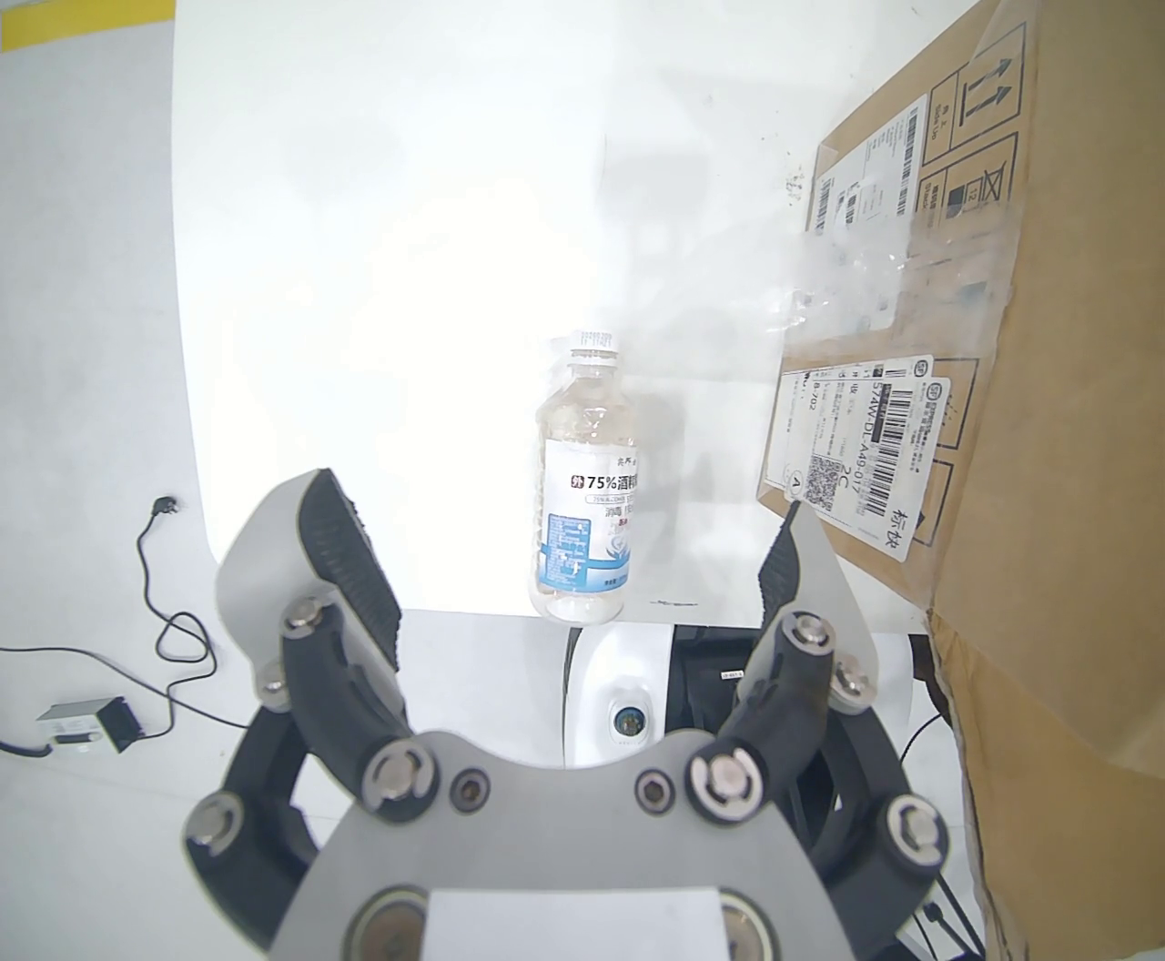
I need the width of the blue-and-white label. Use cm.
Looks like 5.2 centimeters.

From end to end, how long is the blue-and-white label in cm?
It comes to about 8.9 centimeters.

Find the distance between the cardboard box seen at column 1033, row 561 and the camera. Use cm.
It's about 12.0 centimeters away.

